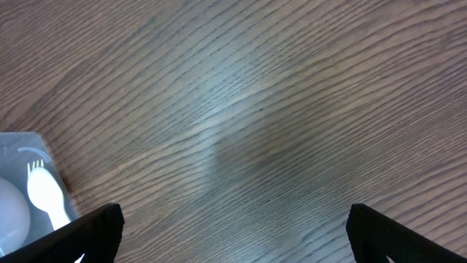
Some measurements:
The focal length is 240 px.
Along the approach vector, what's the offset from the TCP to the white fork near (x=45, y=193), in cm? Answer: roughly 13.1cm
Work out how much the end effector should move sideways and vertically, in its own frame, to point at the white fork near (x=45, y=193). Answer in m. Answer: 0.204m left, 0.097m down
